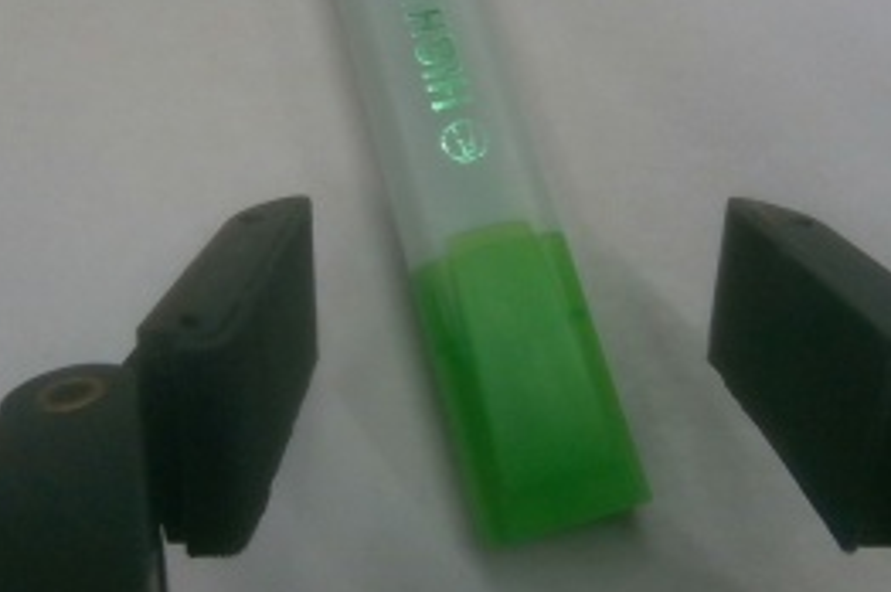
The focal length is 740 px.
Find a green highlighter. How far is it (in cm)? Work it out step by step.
Location: (467, 199)
Edges: (393, 213), (536, 170)
Apparent size = √((536 - 393)² + (213 - 170)²) = 149 px
True size ≈ 2.3 cm
Distance from the camera = focal length × true size / apparent size = 740 × 2.3 / 149 = 11.4 cm
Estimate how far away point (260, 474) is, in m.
0.07
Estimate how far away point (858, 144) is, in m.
0.13
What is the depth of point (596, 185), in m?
0.13
